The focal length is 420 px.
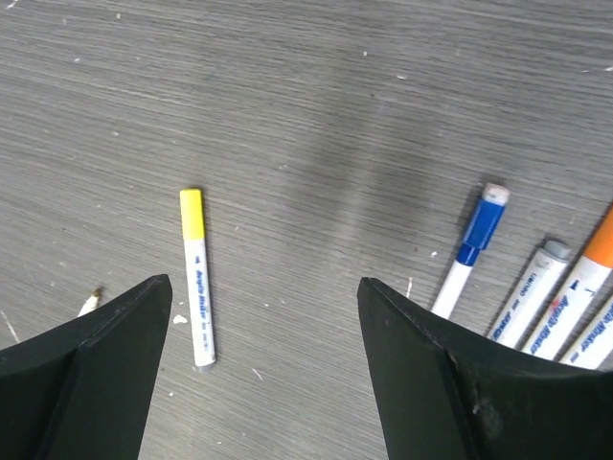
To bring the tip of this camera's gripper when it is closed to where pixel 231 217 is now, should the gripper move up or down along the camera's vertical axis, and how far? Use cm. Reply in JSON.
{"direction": "up", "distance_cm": 2.8}

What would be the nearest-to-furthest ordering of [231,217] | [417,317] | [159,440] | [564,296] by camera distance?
[417,317]
[564,296]
[231,217]
[159,440]

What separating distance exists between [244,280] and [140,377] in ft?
0.474

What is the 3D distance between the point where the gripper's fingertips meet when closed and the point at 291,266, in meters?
0.098

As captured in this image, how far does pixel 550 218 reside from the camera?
0.203m

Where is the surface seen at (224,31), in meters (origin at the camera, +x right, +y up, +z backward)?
(-0.045, 0.110, -0.226)

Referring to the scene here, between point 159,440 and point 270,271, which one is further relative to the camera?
point 159,440

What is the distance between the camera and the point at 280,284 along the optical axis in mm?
250

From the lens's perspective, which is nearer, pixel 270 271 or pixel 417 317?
pixel 417 317

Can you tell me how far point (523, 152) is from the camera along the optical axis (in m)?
0.201

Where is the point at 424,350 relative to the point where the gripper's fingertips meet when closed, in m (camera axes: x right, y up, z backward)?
(0.041, -0.005, 0.060)

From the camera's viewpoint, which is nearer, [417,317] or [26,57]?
[417,317]

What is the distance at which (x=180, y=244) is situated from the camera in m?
0.264

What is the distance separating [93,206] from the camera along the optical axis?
0.278 metres

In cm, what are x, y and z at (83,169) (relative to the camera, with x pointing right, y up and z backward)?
(-15.4, 4.2, -27.3)

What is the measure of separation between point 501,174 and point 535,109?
0.031 m

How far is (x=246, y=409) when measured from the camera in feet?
0.914

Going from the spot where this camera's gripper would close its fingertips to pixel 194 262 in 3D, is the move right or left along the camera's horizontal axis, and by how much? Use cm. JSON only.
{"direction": "left", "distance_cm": 5.3}

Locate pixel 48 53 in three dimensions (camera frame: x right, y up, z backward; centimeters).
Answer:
(-17.2, 11.8, -26.0)

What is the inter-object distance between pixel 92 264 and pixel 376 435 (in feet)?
0.741

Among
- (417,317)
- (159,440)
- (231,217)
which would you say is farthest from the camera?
(159,440)

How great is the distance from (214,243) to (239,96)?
0.295 feet

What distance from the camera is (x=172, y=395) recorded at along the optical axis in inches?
11.61

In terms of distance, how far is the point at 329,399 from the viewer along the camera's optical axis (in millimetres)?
258

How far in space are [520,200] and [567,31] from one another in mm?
74

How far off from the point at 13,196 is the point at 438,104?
11.95 inches

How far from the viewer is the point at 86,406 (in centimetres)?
7.9
